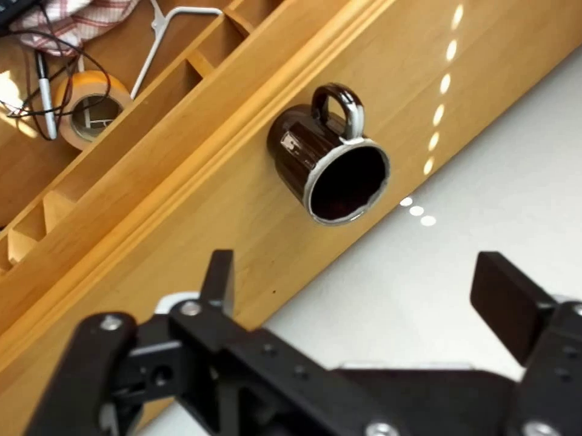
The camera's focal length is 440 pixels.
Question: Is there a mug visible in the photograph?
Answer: Yes, there is.

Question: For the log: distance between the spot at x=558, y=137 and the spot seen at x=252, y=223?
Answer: 37.6 cm

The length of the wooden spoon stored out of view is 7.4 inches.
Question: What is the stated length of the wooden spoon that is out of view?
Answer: The stated length of the wooden spoon is 7.4 inches.

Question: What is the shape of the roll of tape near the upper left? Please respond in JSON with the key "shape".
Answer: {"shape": "ring"}

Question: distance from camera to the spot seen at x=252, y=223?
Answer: 43.8 cm

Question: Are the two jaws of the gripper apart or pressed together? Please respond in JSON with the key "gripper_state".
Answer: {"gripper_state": "apart"}

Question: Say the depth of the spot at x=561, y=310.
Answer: 12.1 cm

